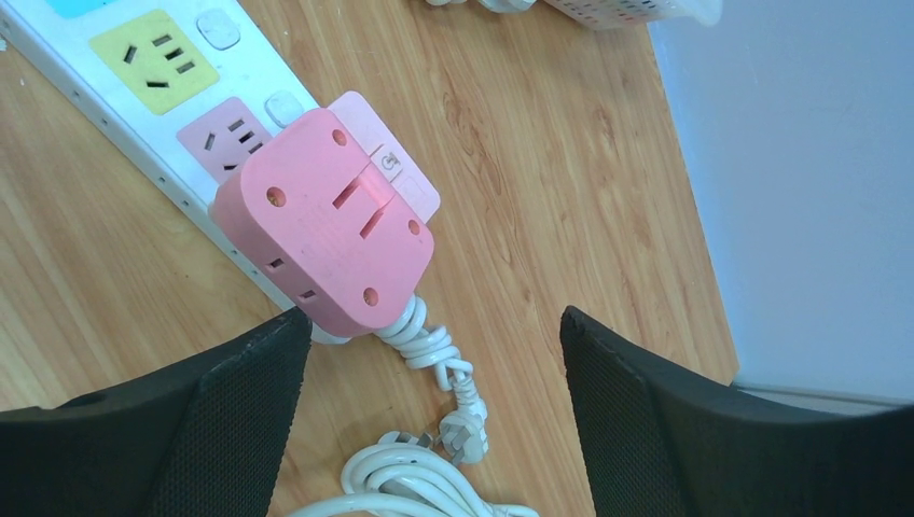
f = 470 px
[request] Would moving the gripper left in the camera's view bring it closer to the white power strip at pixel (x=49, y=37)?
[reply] yes
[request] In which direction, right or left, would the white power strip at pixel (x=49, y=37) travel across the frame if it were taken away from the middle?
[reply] left
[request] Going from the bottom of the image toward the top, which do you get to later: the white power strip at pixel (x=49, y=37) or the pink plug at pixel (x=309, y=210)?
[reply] the white power strip
